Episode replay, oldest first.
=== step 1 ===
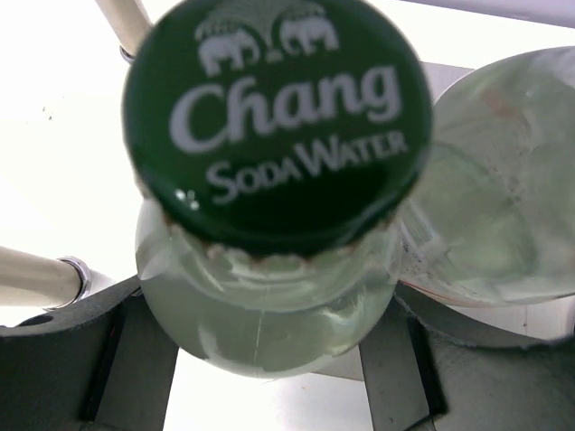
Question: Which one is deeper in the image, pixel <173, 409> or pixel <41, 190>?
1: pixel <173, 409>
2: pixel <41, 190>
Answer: 2

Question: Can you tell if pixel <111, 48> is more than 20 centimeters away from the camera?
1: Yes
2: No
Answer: 1

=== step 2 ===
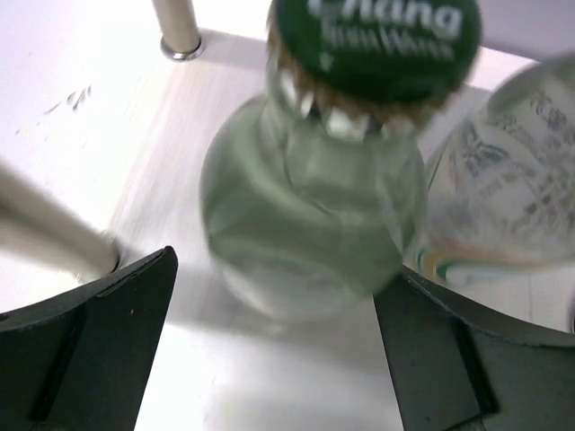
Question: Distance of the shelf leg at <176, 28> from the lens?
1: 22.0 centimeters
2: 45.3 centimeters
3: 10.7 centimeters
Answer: 1

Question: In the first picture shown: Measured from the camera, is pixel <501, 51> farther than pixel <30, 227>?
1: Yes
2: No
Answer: 1

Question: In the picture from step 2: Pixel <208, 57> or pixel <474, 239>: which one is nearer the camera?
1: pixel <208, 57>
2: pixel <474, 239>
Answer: 2

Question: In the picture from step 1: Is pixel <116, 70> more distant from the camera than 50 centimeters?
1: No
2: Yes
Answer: 1

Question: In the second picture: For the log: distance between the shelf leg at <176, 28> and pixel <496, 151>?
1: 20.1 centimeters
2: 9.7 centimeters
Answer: 1

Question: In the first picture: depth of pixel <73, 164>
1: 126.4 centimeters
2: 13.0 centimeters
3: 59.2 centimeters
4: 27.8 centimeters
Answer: 4

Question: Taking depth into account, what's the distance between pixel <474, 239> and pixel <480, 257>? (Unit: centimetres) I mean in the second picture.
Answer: 0.9 centimeters.

